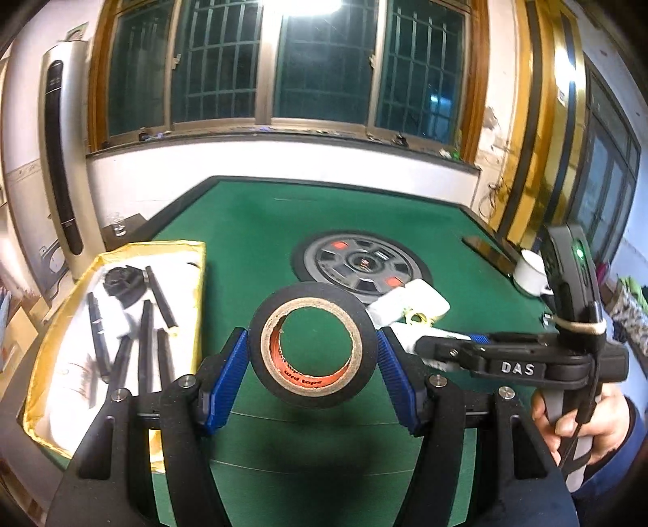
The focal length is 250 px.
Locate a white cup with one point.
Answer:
(530, 271)

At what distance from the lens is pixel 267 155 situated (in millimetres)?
1326

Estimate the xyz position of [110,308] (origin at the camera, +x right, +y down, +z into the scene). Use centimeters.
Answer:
(-21.1, 4.4, 19.5)

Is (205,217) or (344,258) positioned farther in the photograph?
(205,217)

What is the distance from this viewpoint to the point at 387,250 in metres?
0.442

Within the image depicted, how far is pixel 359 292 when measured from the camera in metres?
0.337

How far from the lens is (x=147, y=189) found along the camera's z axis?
4.662 ft

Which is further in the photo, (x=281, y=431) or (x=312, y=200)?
(x=312, y=200)

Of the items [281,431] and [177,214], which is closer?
[281,431]

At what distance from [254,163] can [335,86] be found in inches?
27.96

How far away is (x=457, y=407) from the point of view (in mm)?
56

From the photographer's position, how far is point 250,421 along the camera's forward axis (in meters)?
0.179

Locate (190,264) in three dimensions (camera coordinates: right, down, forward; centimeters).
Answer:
(-16.2, -0.2, 30.4)

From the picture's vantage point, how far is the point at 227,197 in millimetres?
607

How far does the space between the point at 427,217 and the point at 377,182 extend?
2.877ft

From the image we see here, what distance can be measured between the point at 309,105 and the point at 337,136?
325 millimetres

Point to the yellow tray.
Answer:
(60,336)

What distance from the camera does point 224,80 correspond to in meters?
1.249

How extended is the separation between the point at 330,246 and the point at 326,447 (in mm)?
326
